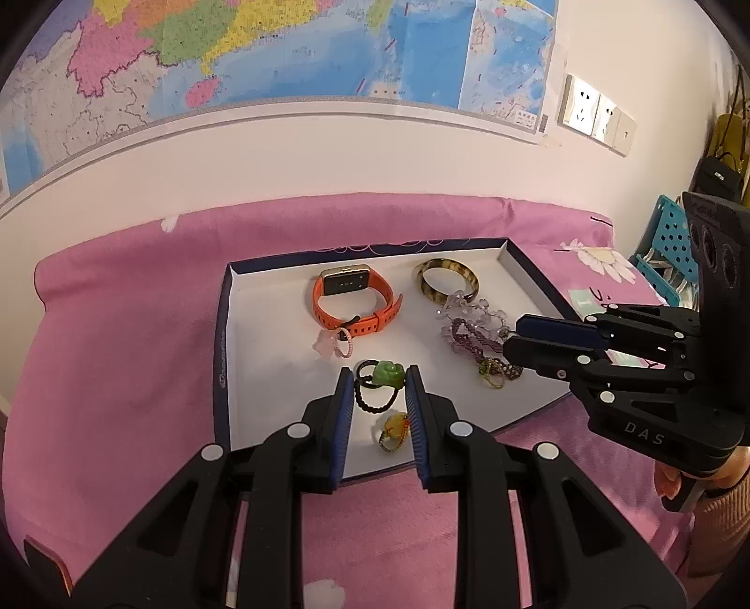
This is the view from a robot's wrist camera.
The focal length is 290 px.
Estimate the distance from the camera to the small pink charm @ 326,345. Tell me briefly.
It's 20.4cm away.

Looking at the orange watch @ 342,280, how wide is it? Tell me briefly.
Close to 6.7cm.

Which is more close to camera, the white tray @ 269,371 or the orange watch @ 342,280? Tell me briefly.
The white tray.

